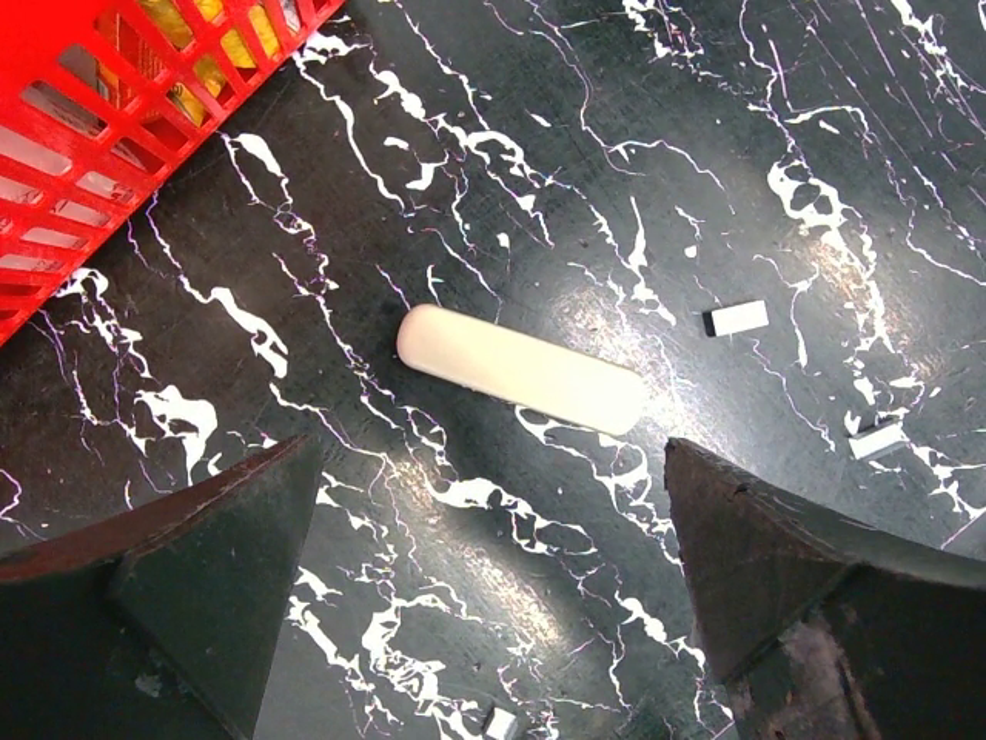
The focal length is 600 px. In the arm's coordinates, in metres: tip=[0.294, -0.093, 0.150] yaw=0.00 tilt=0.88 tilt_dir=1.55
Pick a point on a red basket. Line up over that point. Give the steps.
Red basket: pixel (114, 85)
Where the gripper would land: (482, 418)
Offset right in the image ≈ -0.126 m
Offset up in the image ≈ 0.116 m
Image right, in the arm's axes = (cos(yaw), sin(yaw)) = (cos(0.00), sin(0.00)) = (1.000, 0.000)
Image up, in the arm's axes = (-sin(yaw), cos(yaw)) = (0.000, 1.000)
Move = offset right · image right + offset up · image up = -0.126 · (1.000, 0.000) + 0.116 · (0.000, 1.000) = (-0.126, 0.116) m
Goal = tip + move = (0.294, -0.093) + (-0.126, 0.116) = (0.168, 0.023) m
Distance to move = √((-0.126)² + 0.116²) = 0.171 m
Lined up before moving (within 0.02 m)? 0.171 ≥ 0.02, so no
